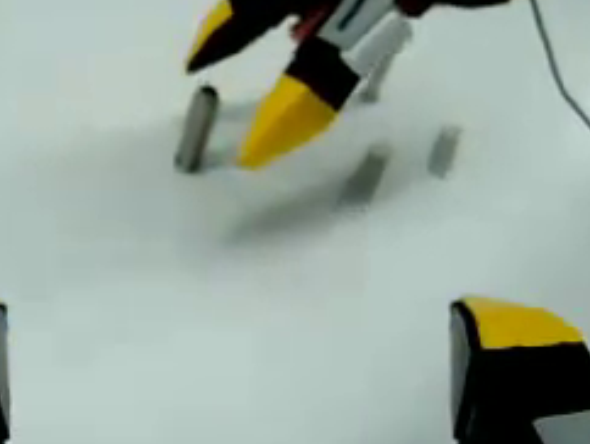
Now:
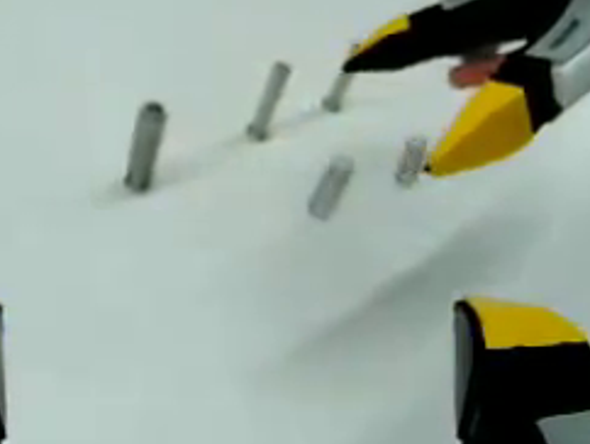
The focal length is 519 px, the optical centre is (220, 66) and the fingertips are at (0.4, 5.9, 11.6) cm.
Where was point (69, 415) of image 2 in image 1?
[79, 403]
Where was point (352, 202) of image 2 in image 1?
[385, 192]
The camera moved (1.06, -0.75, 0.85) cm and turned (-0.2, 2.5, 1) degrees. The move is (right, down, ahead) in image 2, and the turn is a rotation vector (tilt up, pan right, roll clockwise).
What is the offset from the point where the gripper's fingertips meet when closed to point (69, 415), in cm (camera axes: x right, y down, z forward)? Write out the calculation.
Same point in image 1: (79, 403)
Lens distortion: too large to triangulate
Depth: about 17.0 cm
Right of the camera: about -6.2 cm
Down from the camera: about 14.3 cm
From the fingertips = (right, down, depth) - fingertips = (-6.2, 14.3, 17.0) - (0.4, 5.9, 11.6) = (-6.6, 8.4, 5.4) cm
Between the fingers? no
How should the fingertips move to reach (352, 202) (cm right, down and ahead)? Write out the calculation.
Same point in image 1: (385, 192)
Lens distortion: large, but it has little effect on this depth
With the camera's turn undone = (385, 192) rotated by (0.2, -2.5, -1) degrees = (362, 186)
Parallax in y = 186 - 202 = -16 px
Pixels from centre = 186 - 66 = 120 px
Depth = (focal length * move down - pixels from centre * move ahead) / parallax = (519 * (-0.75) - 120 * 0.85) / (-16) = (-389.25 - 102) / (-16) = -491.25 / (-16) = 30.7 cm
Right of the camera: about 8.2 cm
Down from the camera: about 8.4 cm
From the fingertips = (right, down, depth) - fingertips = (8.2, 8.4, 30.7) - (0.4, 5.9, 11.6) = (7.8, 2.5, 19.1) cm
Between the fingers? no
